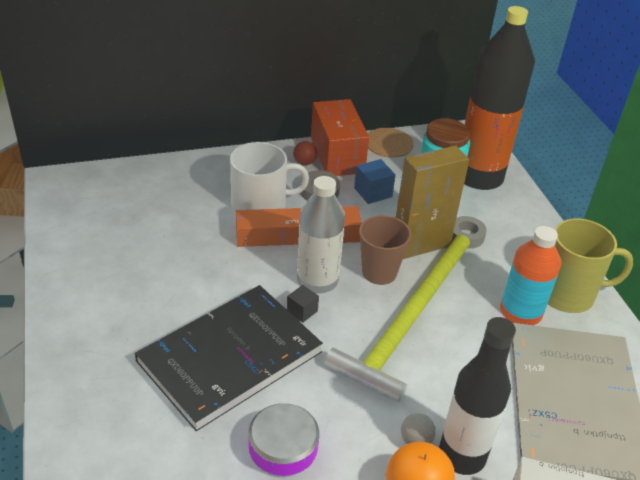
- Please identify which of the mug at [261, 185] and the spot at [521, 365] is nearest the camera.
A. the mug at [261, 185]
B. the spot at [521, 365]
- B. the spot at [521, 365]
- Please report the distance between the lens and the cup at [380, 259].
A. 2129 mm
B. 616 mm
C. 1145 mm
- C. 1145 mm
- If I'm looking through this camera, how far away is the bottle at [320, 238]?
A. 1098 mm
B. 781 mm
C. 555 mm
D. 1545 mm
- A. 1098 mm
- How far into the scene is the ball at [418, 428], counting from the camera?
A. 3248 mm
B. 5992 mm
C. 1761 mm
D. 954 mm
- D. 954 mm
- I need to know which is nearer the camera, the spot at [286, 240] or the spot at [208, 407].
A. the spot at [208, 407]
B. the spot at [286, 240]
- A. the spot at [208, 407]
